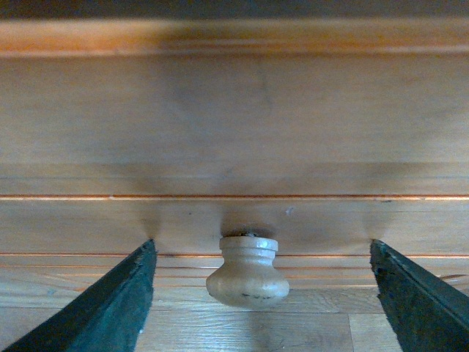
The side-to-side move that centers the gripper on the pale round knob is 0.4cm left.
